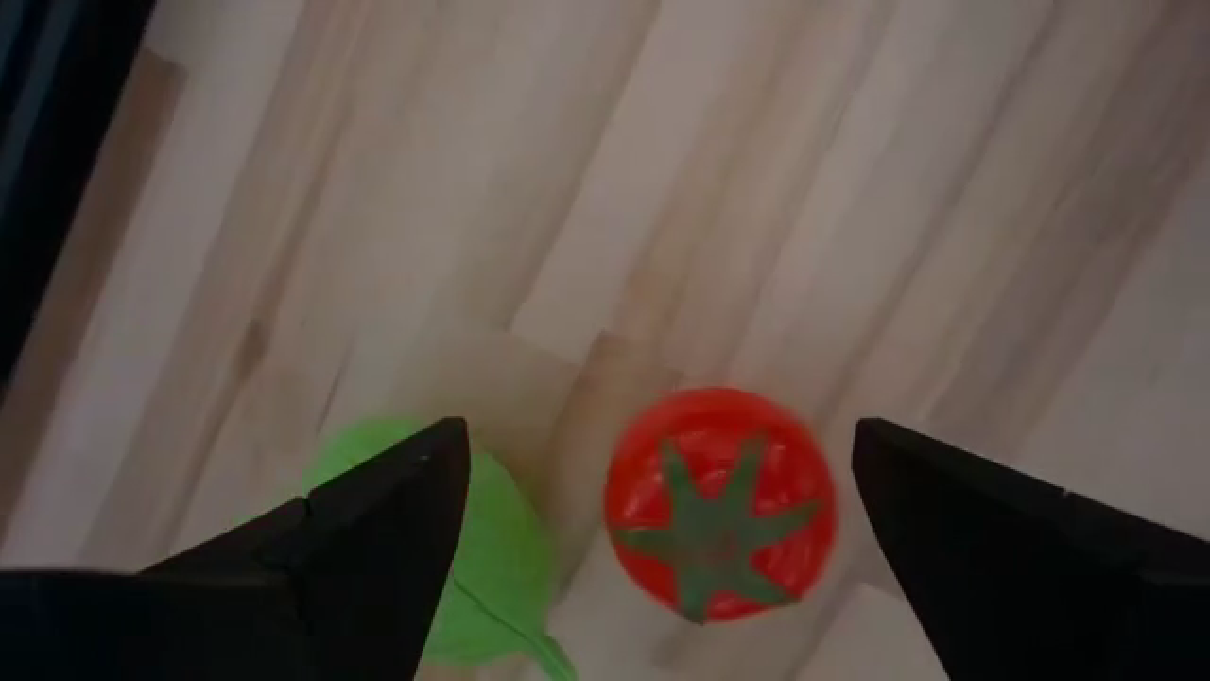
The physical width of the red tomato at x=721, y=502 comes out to 0.050m.
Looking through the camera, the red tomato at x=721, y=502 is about 0.126m away.
